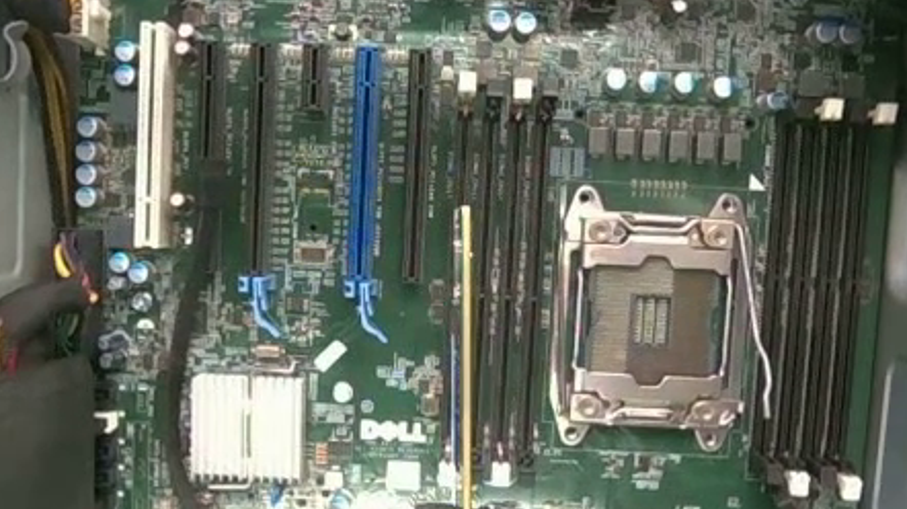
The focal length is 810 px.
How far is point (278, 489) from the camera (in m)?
0.329
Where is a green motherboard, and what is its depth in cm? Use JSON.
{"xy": [647, 101], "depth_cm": 31.5}
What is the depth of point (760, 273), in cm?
31.9
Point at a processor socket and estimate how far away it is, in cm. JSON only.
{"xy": [653, 317], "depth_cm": 31.9}
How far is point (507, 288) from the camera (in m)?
0.320
